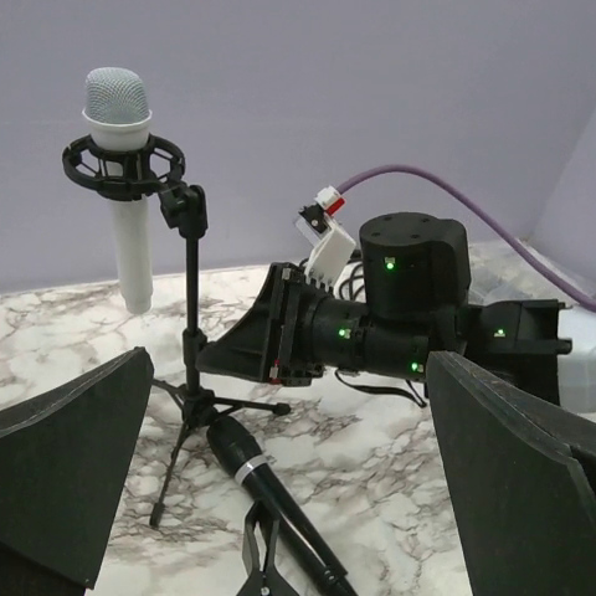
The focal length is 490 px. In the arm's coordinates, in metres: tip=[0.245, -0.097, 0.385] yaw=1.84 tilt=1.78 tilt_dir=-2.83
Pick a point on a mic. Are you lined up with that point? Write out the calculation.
Mic: pixel (239, 453)
Spot straight below the gripper: (253, 576)
Error right in the image ≈ -0.021 m
Error up in the image ≈ 0.192 m
Image right, in the arm's axes = (cos(yaw), sin(yaw)) = (cos(1.84), sin(1.84)) = (-0.266, 0.964)
Image up, in the arm's axes = (-sin(yaw), cos(yaw)) = (-0.964, -0.266)
Move = error right × image right + error up × image up = -0.021 × (-0.266, 0.964) + 0.192 × (-0.964, -0.266) = (-0.180, -0.071) m
New position = tip + move = (0.245, -0.097) + (-0.180, -0.071) = (0.065, -0.168) m
Length of the move = √((-0.180)² + (-0.071)²) = 0.193 m
Lined up (within 0.02 m)? 0.193 ≥ 0.02, so no
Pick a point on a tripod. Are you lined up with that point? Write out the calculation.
Tripod: pixel (183, 205)
Spot straight below the gripper: (253, 576)
Error right in the image ≈ -0.082 m
Error up in the image ≈ 0.223 m
Image right, in the arm's axes = (cos(yaw), sin(yaw)) = (cos(1.84), sin(1.84)) = (-0.266, 0.964)
Image up, in the arm's axes = (-sin(yaw), cos(yaw)) = (-0.964, -0.266)
Move = error right × image right + error up × image up = -0.082 × (-0.266, 0.964) + 0.223 × (-0.964, -0.266) = (-0.193, -0.138) m
New position = tip + move = (0.245, -0.097) + (-0.193, -0.138) = (0.052, -0.235) m
Length of the move = √((-0.193)² + (-0.138)²) = 0.237 m
Lined up (within 0.02 m)? 0.237 ≥ 0.02, so no
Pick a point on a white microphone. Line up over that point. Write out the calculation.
White microphone: pixel (117, 112)
Spot straight below the gripper: (253, 576)
Error right in the image ≈ -0.136 m
Error up in the image ≈ 0.258 m
Image right, in the arm's axes = (cos(yaw), sin(yaw)) = (cos(1.84), sin(1.84)) = (-0.266, 0.964)
Image up, in the arm's axes = (-sin(yaw), cos(yaw)) = (-0.964, -0.266)
Move = error right × image right + error up × image up = -0.136 × (-0.266, 0.964) + 0.258 × (-0.964, -0.266) = (-0.213, -0.200) m
New position = tip + move = (0.245, -0.097) + (-0.213, -0.200) = (0.032, -0.297) m
Length of the move = √((-0.213)² + (-0.200)²) = 0.292 m
Lined up before the move (within 0.02 m)? 0.292 ≥ 0.02, so no
